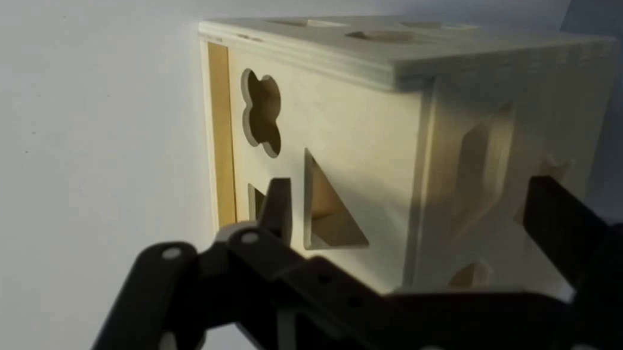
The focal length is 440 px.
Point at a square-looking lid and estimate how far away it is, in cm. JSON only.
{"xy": [384, 52], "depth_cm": 13.5}
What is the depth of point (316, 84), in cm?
16.3
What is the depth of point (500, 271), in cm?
18.6
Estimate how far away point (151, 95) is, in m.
0.212
